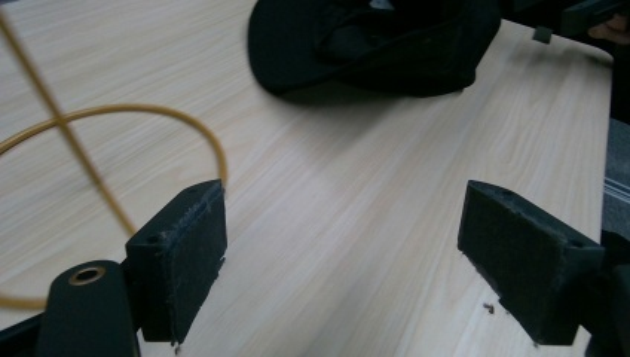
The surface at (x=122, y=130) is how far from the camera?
0.24 m
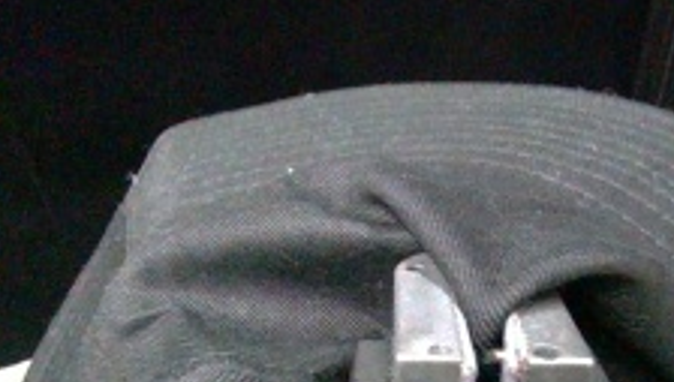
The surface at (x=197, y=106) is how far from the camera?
1.01 m
